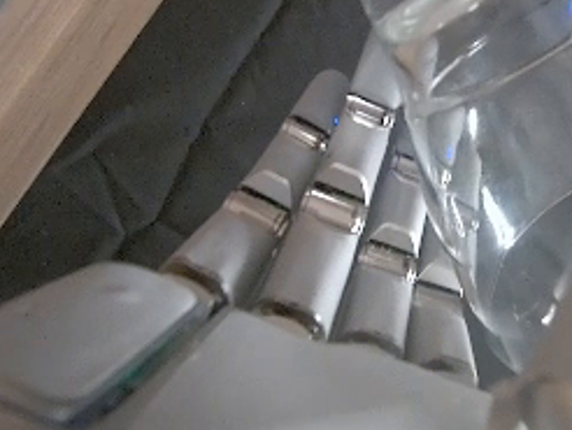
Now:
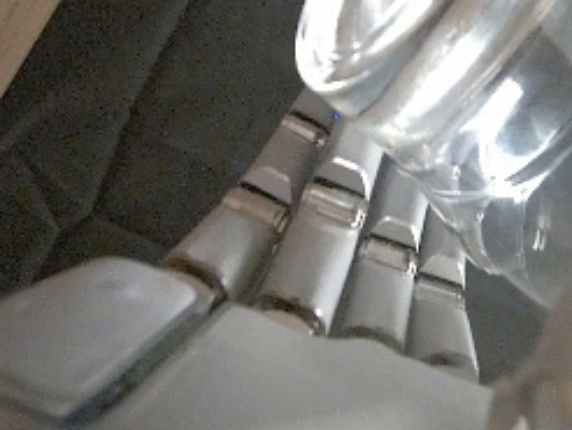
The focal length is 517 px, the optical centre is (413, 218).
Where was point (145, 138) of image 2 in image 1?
[211, 154]
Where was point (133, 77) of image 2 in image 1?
[206, 96]
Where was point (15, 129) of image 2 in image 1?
[95, 137]
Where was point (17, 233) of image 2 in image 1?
[86, 235]
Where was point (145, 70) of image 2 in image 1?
[217, 91]
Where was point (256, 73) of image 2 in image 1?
hidden
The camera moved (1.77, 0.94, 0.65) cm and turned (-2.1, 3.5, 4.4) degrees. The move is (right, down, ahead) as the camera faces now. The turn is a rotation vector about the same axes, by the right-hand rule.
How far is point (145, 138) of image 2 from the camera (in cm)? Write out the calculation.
Same point in image 1: (211, 154)
Lens distortion: small, but non-square pixels can throw off triangulation
Depth by eye ≈ 47.0 cm
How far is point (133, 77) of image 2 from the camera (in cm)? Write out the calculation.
Same point in image 1: (206, 96)
Lens distortion: small, but non-square pixels can throw off triangulation
Depth by eye ≈ 45.1 cm
